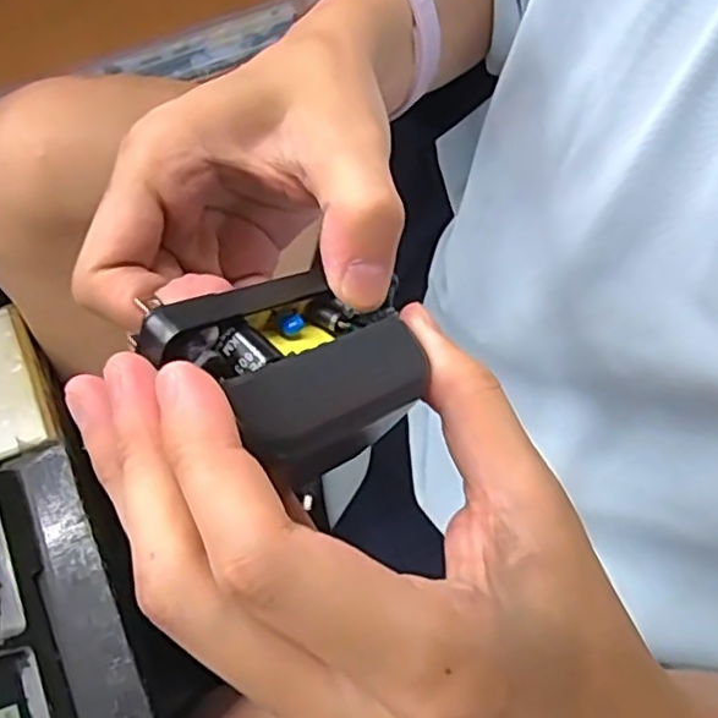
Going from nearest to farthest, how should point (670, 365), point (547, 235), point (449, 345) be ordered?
1. point (449, 345)
2. point (670, 365)
3. point (547, 235)

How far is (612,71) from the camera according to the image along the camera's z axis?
277 mm

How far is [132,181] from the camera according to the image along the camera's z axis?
0.625 ft

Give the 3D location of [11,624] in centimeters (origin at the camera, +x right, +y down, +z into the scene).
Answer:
(-19.2, 14.5, 39.6)

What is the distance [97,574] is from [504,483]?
324 millimetres

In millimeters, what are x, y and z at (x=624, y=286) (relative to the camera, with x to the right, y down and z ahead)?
(99, -28, 287)

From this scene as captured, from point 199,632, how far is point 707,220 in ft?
0.657

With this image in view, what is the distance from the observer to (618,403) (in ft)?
1.037

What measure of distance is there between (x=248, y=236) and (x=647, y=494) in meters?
0.200

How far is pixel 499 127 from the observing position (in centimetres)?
36.7

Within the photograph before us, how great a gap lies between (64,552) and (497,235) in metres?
0.308

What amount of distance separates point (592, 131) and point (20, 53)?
372 millimetres

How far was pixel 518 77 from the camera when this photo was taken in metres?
0.342

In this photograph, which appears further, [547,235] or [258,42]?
[258,42]

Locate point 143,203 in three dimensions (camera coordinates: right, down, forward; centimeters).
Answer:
(-5.8, -4.2, 19.1)

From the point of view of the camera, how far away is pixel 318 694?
0.473 feet

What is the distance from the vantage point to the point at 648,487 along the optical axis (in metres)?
0.319

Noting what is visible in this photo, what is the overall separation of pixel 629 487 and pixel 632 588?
0.047 meters

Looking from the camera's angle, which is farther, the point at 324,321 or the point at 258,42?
the point at 258,42

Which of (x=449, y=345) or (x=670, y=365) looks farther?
(x=670, y=365)

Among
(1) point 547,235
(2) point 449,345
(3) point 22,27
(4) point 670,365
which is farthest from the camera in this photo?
(3) point 22,27

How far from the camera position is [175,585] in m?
0.142

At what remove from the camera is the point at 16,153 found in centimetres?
34.9
